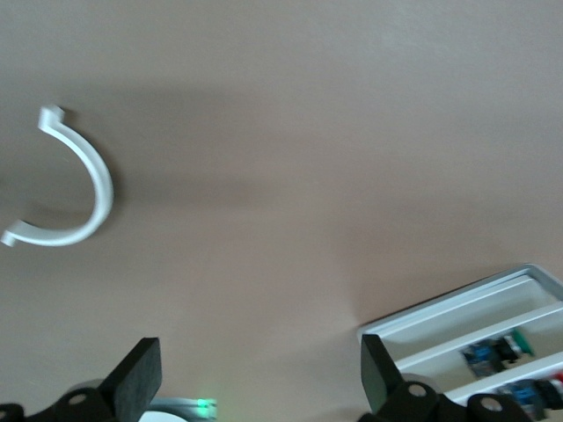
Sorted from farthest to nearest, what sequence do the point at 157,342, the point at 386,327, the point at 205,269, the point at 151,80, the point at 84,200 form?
the point at 386,327 → the point at 205,269 → the point at 84,200 → the point at 151,80 → the point at 157,342

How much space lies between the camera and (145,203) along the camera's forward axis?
439 mm

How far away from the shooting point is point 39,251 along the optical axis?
1.516 ft

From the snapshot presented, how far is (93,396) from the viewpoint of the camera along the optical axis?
0.345ft

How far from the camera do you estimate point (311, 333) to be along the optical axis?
0.55 metres

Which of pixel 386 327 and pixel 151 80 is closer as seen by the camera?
pixel 151 80

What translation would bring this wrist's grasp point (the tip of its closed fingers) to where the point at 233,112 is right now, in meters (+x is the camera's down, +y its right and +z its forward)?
(-0.181, -0.049, 0.232)

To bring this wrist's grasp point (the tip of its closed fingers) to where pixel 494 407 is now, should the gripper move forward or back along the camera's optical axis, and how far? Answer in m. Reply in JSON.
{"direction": "back", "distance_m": 0.072}

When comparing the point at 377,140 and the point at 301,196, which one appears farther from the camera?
the point at 301,196

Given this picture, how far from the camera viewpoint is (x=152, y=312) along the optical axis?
517 mm

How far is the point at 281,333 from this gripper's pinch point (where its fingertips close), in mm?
404

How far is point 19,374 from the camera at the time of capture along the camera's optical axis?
0.56 metres

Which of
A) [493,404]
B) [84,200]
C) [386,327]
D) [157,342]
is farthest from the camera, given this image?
[386,327]

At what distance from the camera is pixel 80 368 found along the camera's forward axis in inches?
22.09

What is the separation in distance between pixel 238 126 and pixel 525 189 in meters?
0.39

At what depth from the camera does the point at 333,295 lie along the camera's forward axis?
20.43 inches

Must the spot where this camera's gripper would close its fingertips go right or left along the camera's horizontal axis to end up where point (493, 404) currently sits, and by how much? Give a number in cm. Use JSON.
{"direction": "right", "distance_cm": 6.8}

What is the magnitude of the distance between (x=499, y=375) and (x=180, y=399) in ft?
1.66

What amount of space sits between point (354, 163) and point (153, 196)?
260 mm

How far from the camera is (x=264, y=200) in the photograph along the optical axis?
445 millimetres

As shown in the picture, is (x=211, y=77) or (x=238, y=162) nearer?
(x=211, y=77)

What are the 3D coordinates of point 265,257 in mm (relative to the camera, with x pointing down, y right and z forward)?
(60, -27, 483)

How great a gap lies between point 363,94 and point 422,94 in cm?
7.0

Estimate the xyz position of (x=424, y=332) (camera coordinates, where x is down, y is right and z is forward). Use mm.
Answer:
(178, 211, 511)

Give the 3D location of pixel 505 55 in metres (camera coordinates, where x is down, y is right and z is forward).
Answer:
(-0.180, 0.250, 0.381)

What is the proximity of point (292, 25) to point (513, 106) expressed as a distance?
280 mm

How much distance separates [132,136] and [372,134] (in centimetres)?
28.8
